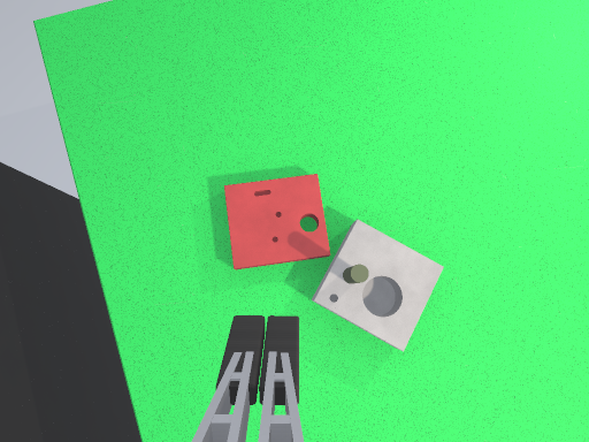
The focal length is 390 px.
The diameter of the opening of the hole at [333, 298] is 8 millimetres.
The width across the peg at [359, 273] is 16 millimetres.
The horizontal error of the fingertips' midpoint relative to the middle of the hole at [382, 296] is 107 millimetres.
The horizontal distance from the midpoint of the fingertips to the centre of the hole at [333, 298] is 59 millimetres.
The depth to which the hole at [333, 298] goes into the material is 14 millimetres.
